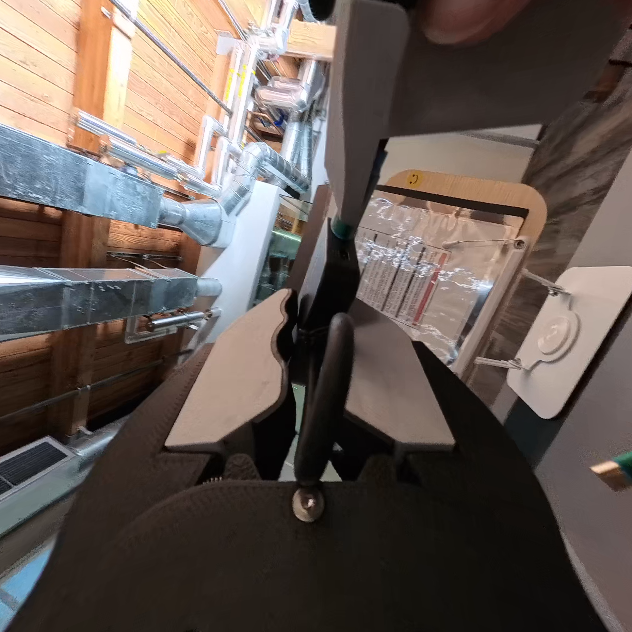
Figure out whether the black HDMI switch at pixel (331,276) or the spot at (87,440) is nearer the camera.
black HDMI switch at pixel (331,276)
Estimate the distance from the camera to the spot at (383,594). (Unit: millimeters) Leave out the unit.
40
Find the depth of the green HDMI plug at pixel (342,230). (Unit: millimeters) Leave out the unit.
100
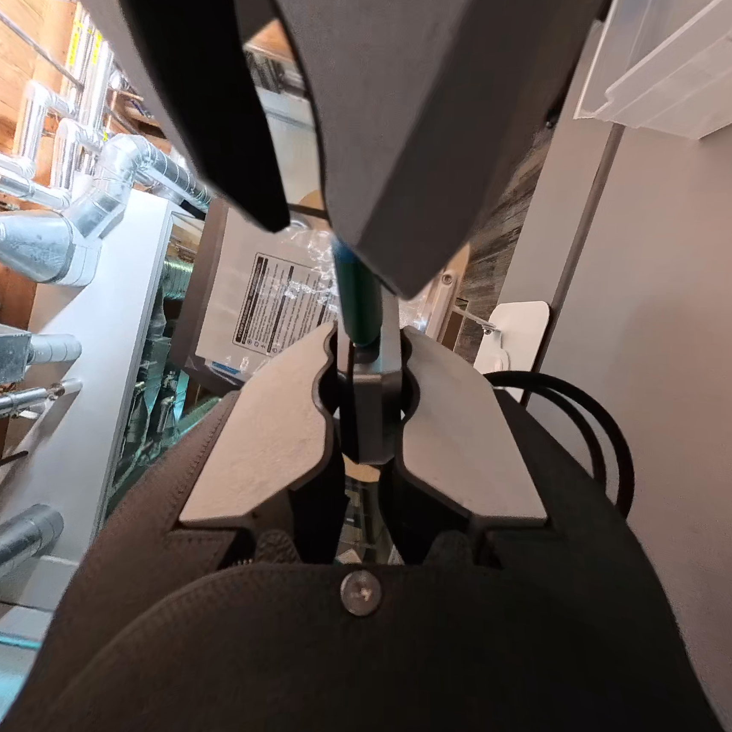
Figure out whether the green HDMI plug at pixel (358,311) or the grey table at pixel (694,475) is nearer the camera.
green HDMI plug
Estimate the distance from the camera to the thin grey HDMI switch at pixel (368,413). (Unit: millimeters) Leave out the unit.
93
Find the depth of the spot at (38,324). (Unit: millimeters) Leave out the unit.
2566
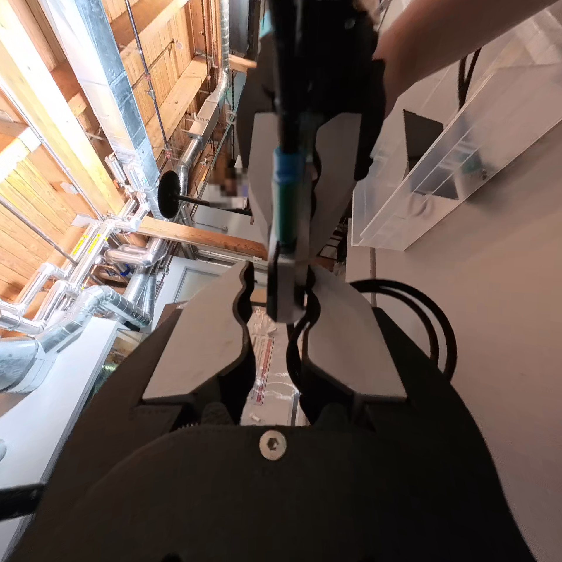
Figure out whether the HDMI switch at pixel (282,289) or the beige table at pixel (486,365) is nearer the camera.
HDMI switch
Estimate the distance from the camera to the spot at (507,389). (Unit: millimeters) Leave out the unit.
228
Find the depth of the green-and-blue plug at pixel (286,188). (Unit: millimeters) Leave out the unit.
81
